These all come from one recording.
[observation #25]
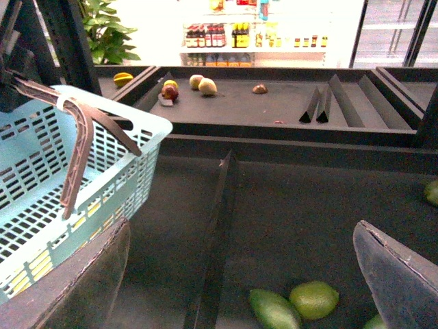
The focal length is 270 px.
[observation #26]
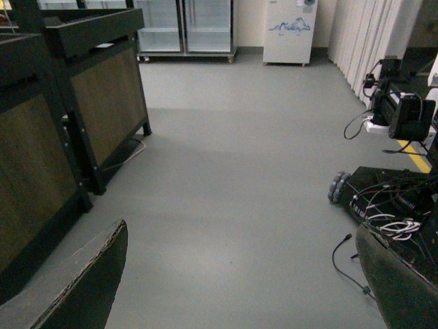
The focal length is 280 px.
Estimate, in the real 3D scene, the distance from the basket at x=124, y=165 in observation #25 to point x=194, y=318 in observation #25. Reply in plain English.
25.2 cm
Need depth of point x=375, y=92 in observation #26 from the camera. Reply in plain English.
Depth: 100.2 cm.
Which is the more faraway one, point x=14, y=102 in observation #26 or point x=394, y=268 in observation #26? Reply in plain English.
Farther: point x=14, y=102 in observation #26
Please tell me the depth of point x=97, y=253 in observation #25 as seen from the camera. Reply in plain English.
About 7.7 cm from the camera.
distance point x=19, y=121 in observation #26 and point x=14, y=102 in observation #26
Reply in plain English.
They're about 5.8 cm apart.
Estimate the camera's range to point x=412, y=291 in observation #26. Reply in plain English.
Close to 7.4 cm.
